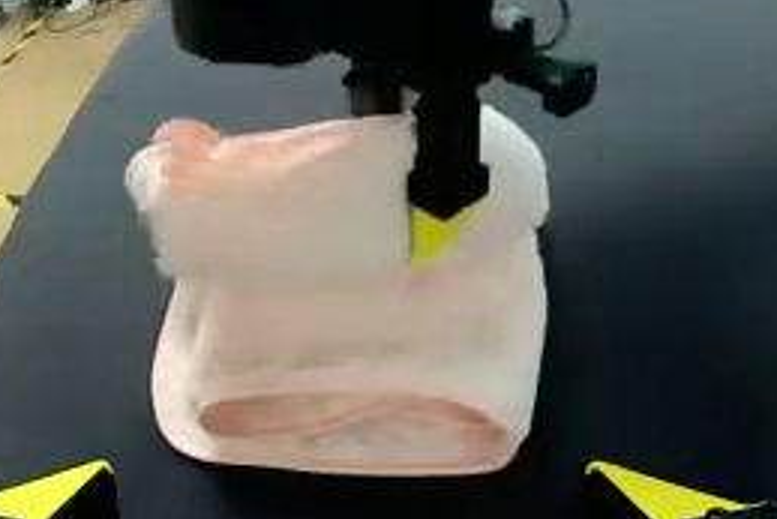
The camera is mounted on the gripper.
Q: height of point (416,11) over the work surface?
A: Its height is 18.9 cm.
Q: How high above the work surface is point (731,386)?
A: It's 0.0 cm up.
